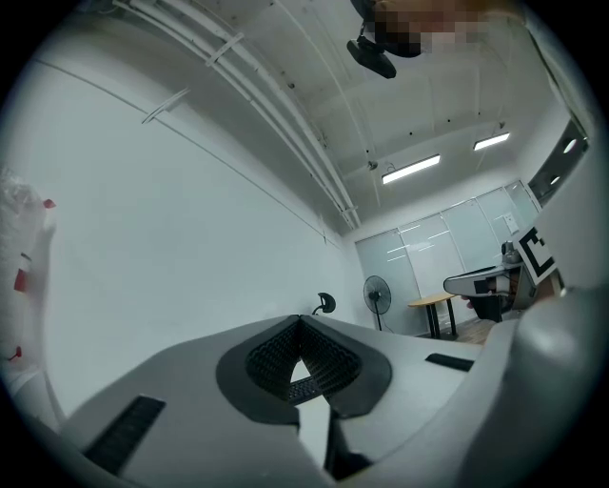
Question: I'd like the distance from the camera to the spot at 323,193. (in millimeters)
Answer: Roughly 3290 millimeters from the viewpoint.

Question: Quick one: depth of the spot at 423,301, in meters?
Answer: Close to 2.058 meters.

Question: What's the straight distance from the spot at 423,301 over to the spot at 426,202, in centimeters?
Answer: It comes to 259.5 centimeters.

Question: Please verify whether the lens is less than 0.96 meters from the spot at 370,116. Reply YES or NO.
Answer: NO

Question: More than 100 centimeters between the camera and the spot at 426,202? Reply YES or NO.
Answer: YES

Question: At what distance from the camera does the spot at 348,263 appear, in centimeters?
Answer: Looks like 357.0 centimeters.

